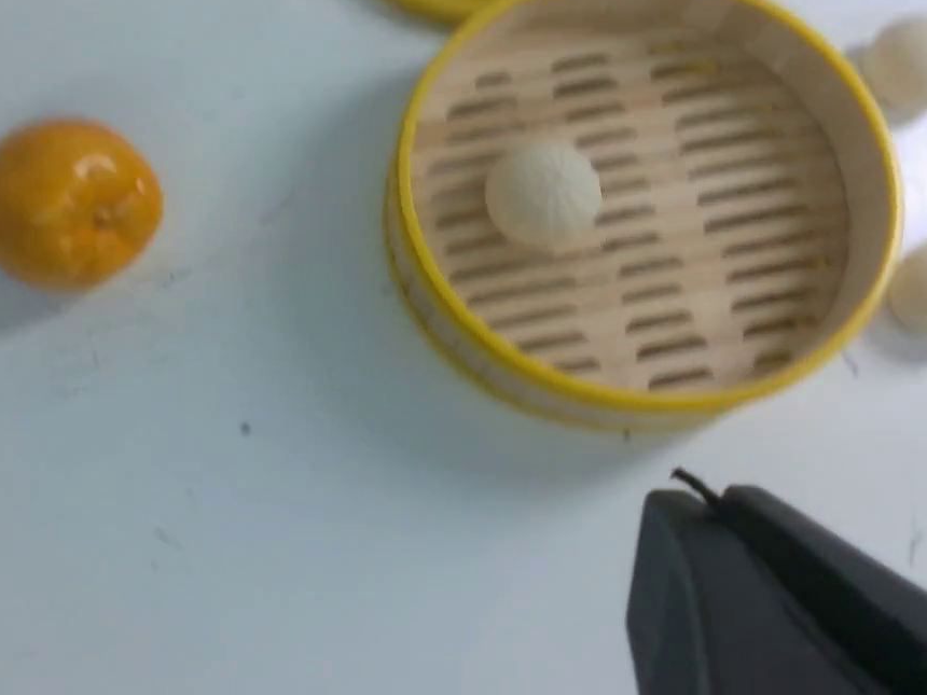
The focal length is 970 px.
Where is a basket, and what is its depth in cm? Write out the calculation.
Position in the image: (637, 330)
Opposite edges: (387, 199), (899, 199)
Size in pixels = 899 - 387 = 512 px
Actual size ~ 21.5 cm
Depth = focal length * actual size / size in pixels = 970 * 21.5 / 512 = 40.7 cm
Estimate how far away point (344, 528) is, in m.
0.436
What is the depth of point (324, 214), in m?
0.480
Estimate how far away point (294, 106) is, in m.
0.498
